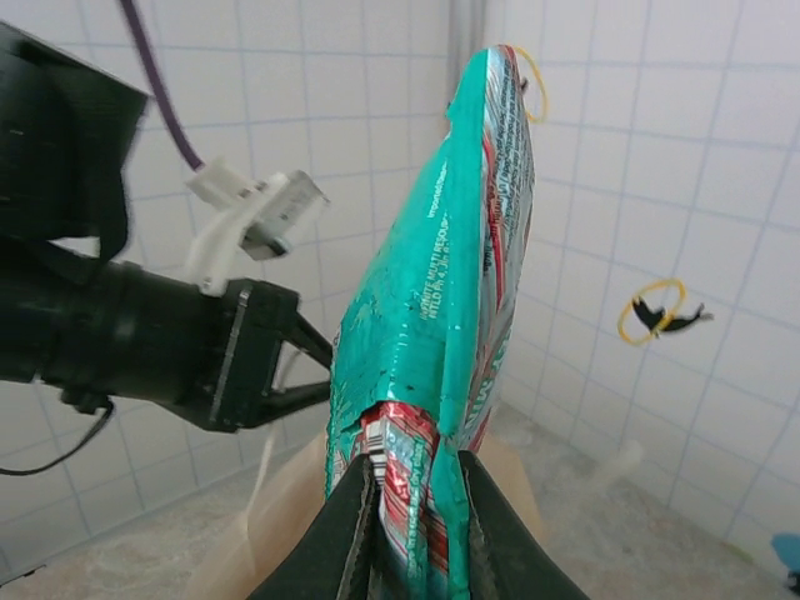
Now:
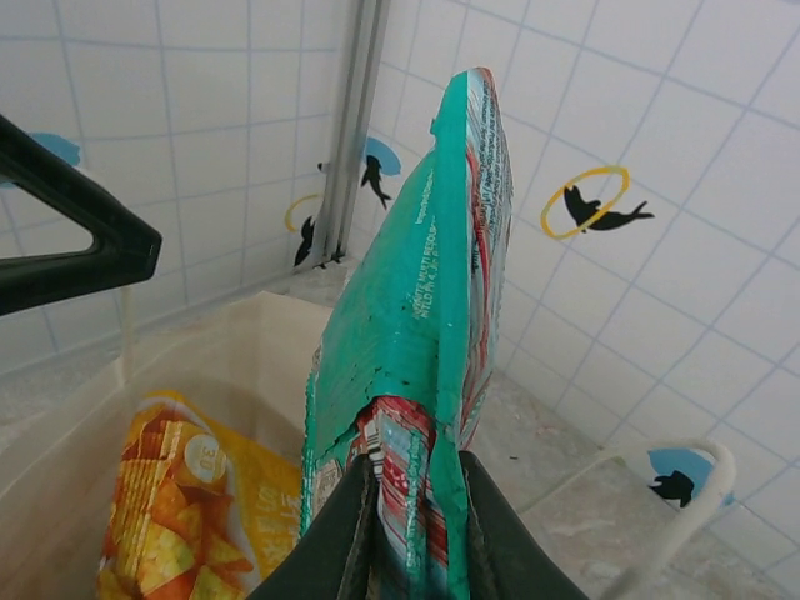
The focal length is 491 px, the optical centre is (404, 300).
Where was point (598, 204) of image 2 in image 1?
[663, 311]
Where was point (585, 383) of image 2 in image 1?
[690, 475]
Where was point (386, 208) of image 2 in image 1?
hidden
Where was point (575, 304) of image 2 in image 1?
[664, 400]
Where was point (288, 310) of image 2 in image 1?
hidden
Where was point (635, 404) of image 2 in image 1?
[744, 493]
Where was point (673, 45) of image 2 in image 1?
[691, 186]
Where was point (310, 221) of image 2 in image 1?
hidden
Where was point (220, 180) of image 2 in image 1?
hidden
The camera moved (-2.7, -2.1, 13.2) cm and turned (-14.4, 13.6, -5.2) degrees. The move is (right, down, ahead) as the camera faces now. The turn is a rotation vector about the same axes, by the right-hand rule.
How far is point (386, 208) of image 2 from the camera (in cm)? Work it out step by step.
Match in image 1: hidden, so can't triangulate
Estimated depth ~ 70.3 cm
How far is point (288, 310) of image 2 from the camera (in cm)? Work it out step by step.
Match in image 1: hidden, so can't triangulate
Estimated depth ~ 25.4 cm
